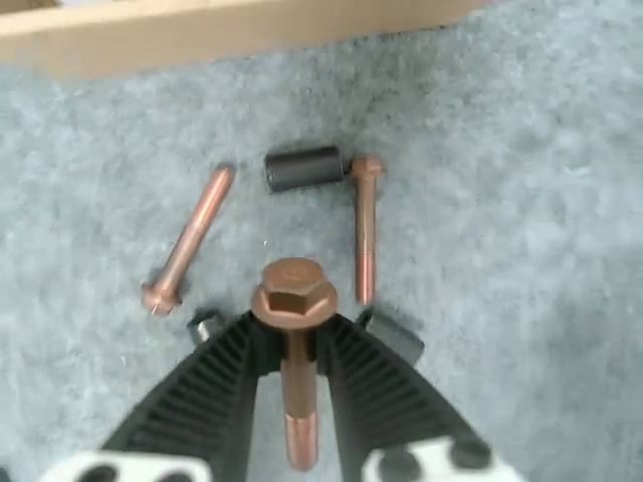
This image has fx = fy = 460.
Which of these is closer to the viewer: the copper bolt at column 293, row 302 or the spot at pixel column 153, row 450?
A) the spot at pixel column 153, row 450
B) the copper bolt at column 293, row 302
A) the spot at pixel column 153, row 450
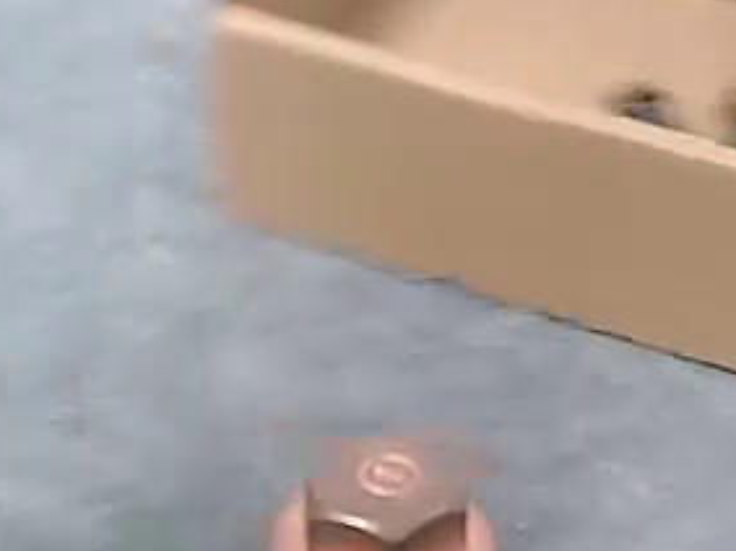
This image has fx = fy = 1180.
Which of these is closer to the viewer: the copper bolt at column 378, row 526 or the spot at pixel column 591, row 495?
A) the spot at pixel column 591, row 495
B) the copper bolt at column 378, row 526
B) the copper bolt at column 378, row 526
